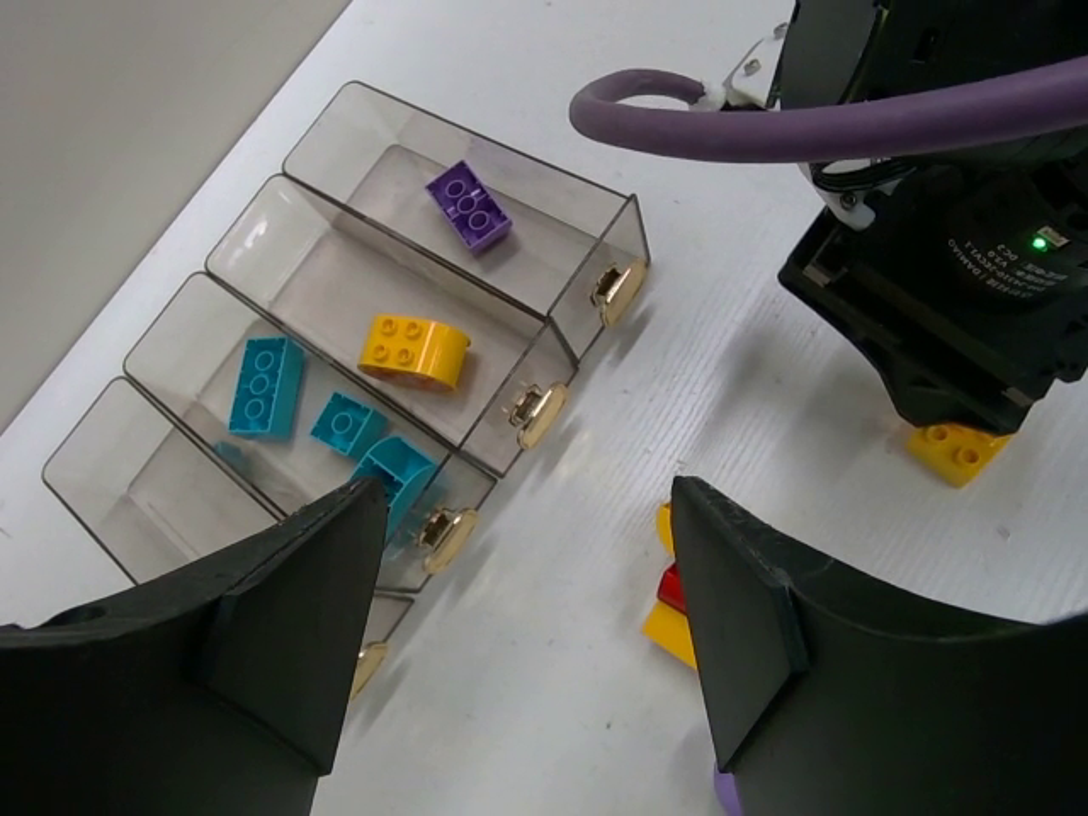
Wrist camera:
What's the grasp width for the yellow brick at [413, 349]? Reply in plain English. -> Edge to edge, the yellow brick at [413, 349] spans 1.3 inches.
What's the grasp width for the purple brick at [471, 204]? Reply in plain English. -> Edge to edge, the purple brick at [471, 204] spans 1.2 inches.
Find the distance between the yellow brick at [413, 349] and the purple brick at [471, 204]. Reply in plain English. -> Measured point to point, the yellow brick at [413, 349] and the purple brick at [471, 204] are 4.5 inches apart.
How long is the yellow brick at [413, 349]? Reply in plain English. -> The estimate for the length of the yellow brick at [413, 349] is 2.2 inches.
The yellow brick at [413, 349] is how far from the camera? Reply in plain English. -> From where the picture was taken, the yellow brick at [413, 349] is about 14.7 inches away.
